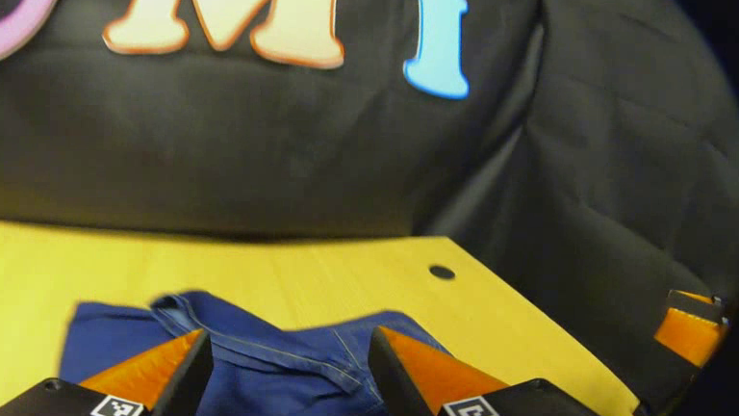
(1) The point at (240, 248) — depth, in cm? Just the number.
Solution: 44.0
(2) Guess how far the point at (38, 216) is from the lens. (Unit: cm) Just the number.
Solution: 26.5
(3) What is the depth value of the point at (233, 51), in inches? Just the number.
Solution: 13.0
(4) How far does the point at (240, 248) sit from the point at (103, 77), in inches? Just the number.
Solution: 14.0
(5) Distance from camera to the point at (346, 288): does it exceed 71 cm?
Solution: no
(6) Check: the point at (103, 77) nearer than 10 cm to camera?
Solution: no
